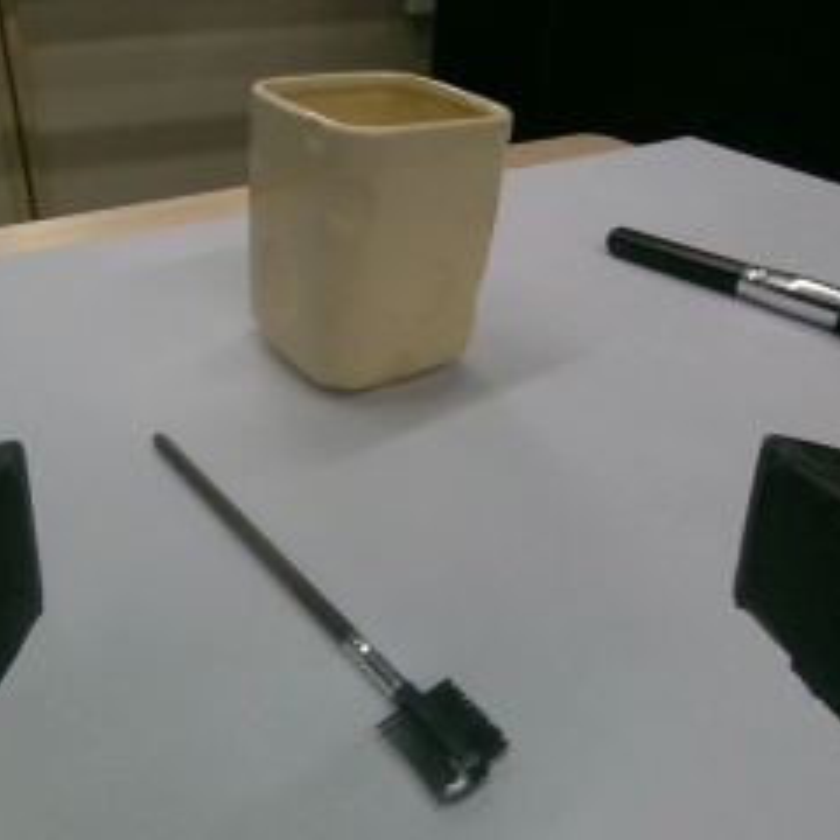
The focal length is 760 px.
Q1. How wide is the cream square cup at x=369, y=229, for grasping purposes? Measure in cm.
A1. roughly 9.7cm

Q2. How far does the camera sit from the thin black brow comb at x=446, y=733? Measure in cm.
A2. Maybe 18.9cm.

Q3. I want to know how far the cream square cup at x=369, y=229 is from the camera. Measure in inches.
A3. Its depth is about 10.5in.

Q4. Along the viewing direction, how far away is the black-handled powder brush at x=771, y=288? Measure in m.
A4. I'd estimate 0.396m.

